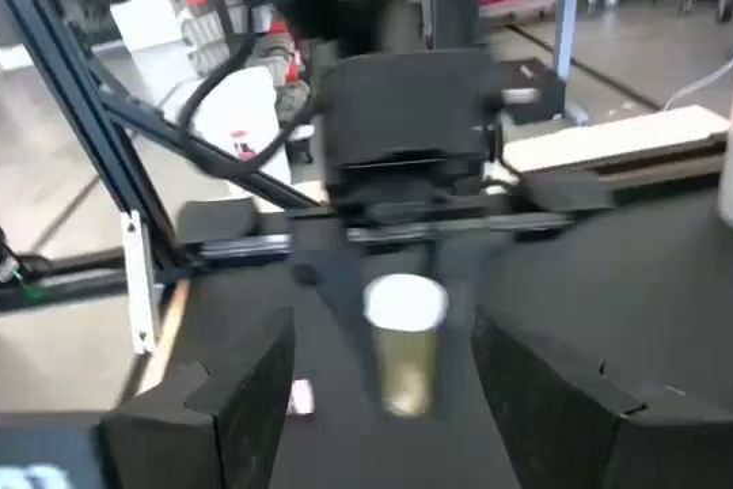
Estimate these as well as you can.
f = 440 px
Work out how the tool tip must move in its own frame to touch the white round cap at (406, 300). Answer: 0.015 metres right, 0.024 metres down and 0.058 metres forward
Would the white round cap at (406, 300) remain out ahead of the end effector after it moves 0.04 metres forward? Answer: yes
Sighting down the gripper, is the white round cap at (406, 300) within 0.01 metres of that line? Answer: no
